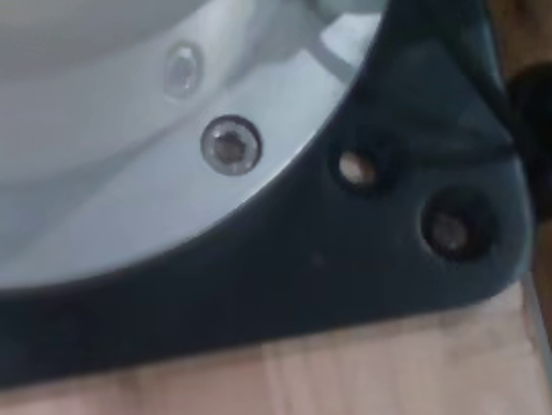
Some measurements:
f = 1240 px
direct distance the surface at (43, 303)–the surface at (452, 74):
0.08m.
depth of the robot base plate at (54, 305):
0.16m.
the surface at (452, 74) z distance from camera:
0.20m.
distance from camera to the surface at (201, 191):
0.16m.
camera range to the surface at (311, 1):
0.12m.
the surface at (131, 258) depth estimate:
0.17m.
